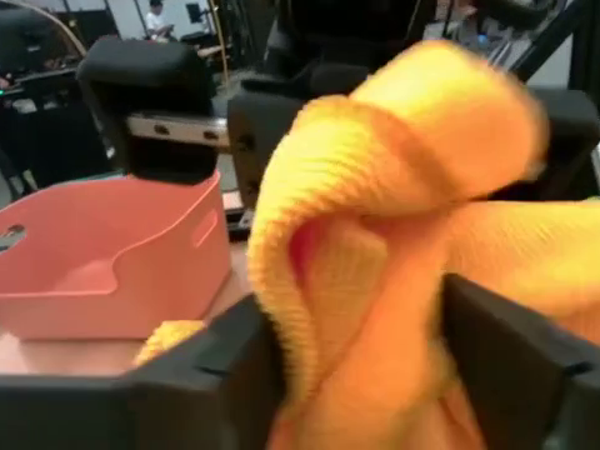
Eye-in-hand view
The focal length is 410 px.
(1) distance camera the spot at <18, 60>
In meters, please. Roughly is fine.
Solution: about 3.59 meters
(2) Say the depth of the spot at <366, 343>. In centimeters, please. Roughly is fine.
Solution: about 9 centimeters
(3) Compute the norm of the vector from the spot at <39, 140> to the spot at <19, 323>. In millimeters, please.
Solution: about 3940 millimeters
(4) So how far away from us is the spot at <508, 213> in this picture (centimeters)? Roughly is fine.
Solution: about 10 centimeters
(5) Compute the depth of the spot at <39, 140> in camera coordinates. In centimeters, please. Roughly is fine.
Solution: about 373 centimeters
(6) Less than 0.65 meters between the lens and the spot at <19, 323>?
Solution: yes
